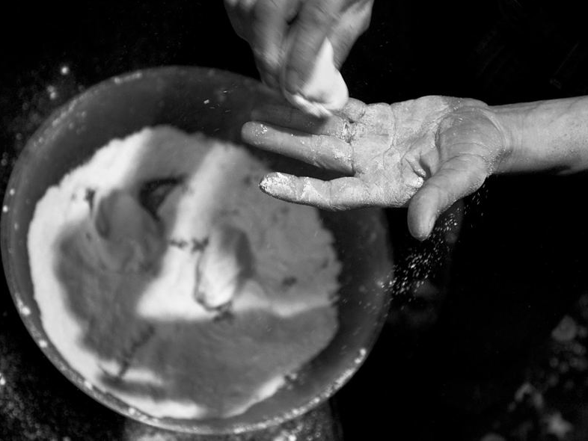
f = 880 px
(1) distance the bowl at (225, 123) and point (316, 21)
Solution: 211 mm
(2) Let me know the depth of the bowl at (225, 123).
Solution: 777 mm
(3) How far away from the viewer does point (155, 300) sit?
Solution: 743 mm
